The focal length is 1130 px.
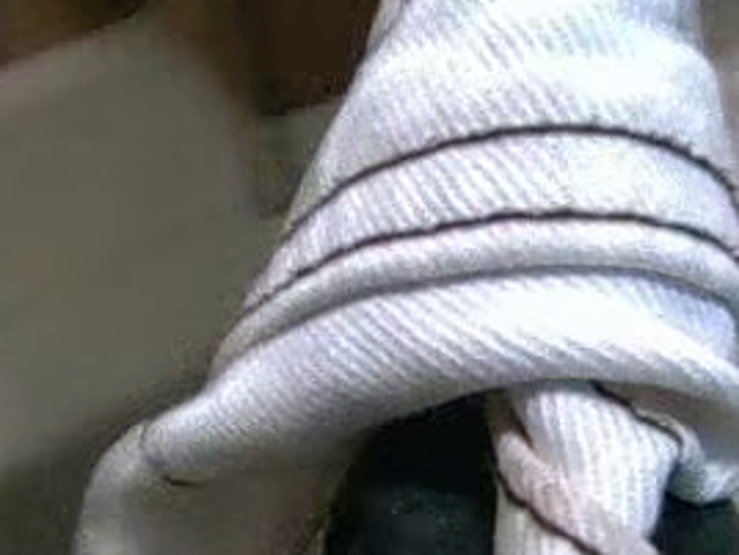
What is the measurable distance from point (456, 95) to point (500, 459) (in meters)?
0.03

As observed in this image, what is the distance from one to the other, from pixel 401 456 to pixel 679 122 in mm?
28

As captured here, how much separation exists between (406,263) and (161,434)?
1.13 inches

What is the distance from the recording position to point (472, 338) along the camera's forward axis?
6.3cm

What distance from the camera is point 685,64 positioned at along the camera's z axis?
0.254 feet

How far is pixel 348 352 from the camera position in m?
0.07

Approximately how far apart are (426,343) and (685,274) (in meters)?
0.02

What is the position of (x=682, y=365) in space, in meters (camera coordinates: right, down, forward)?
(0.018, 0.005, 0.062)

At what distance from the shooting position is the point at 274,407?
0.234ft

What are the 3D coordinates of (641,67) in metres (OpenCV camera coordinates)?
(0.018, -0.014, 0.075)

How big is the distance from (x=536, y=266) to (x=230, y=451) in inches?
1.01

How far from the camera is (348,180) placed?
7.5cm

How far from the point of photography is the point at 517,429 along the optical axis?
0.209 ft

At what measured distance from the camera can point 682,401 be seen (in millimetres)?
65

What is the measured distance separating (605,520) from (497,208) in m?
0.02

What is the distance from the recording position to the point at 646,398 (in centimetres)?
6.4

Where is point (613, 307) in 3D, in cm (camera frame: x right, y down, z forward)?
(1.4, 0.2, 6.4)

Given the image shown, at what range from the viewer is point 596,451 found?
6.1 centimetres
